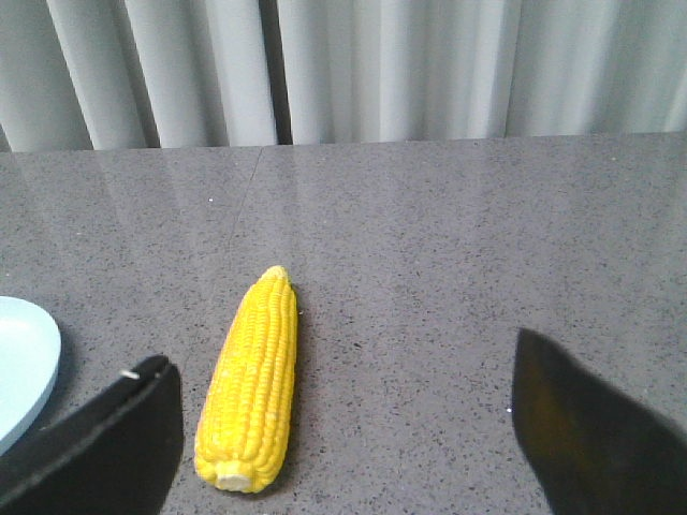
Identify whether the plate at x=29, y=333 is left or right of the gripper in the image.
Pretty sure it's left.
Identify whether the corn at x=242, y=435 is left or right of the gripper in the image.
Pretty sure it's left.
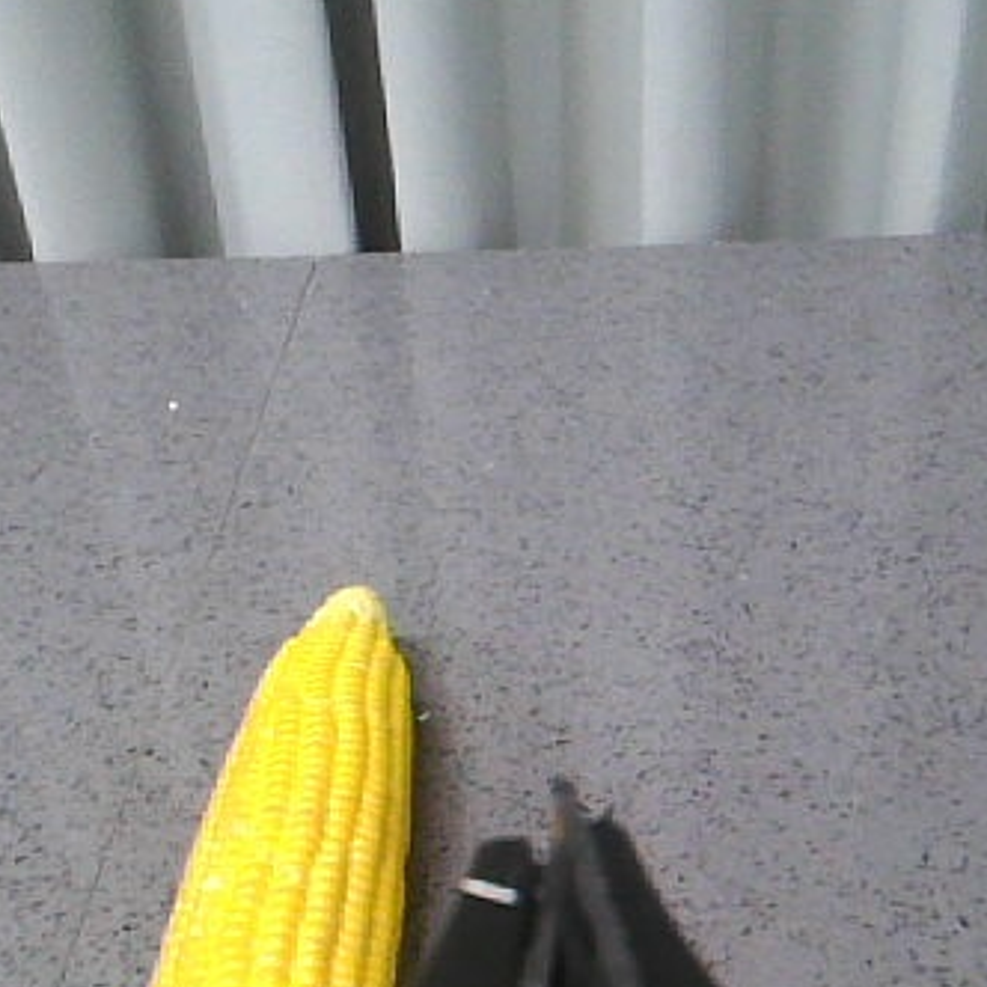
Identify whether the corn is left or right of the gripper in the image.
Pretty sure it's left.
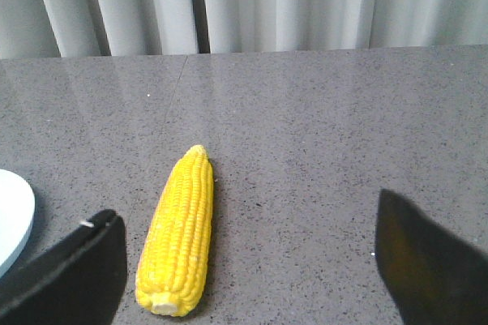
Identify whether the plate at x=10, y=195 is left or right of the gripper in the image.
Pretty sure it's left.
